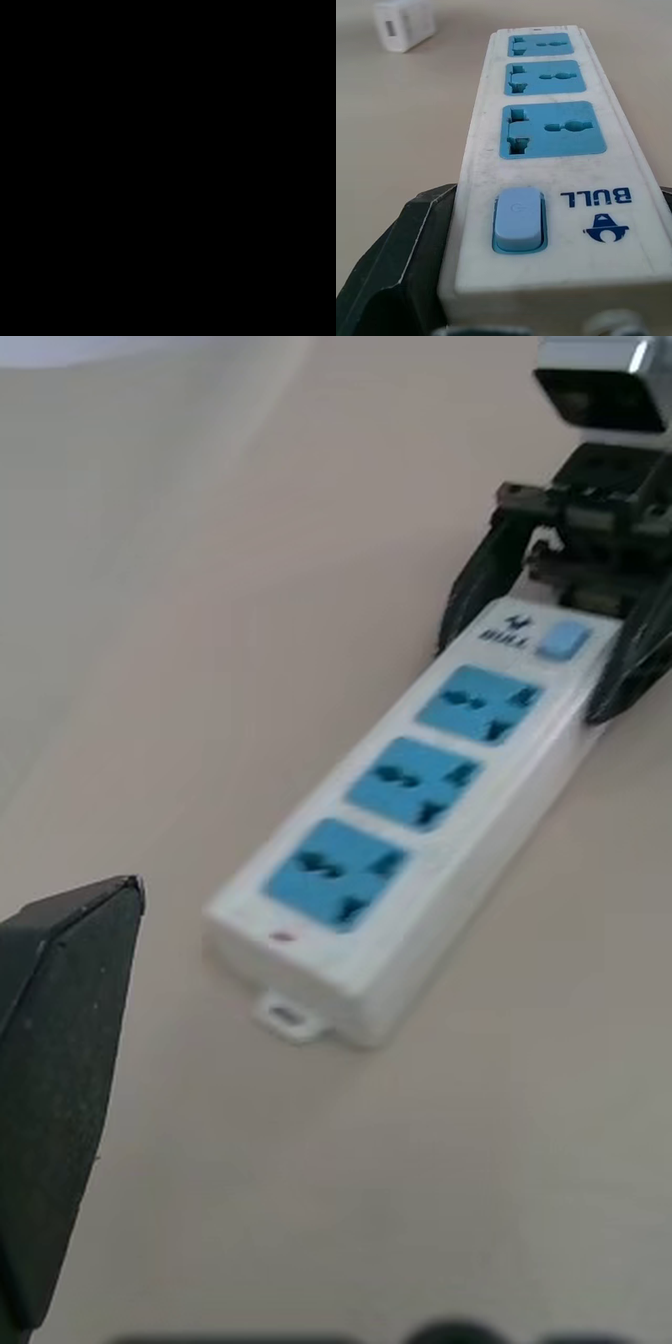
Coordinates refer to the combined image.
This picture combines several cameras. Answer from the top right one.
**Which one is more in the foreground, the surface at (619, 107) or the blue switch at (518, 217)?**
blue switch at (518, 217)

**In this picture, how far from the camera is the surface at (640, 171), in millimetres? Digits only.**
87

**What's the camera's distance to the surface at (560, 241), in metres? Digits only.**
0.072

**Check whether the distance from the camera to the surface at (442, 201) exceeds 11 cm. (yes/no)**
no

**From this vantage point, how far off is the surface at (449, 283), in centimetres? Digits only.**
6.7

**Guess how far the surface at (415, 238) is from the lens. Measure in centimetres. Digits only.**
6.7

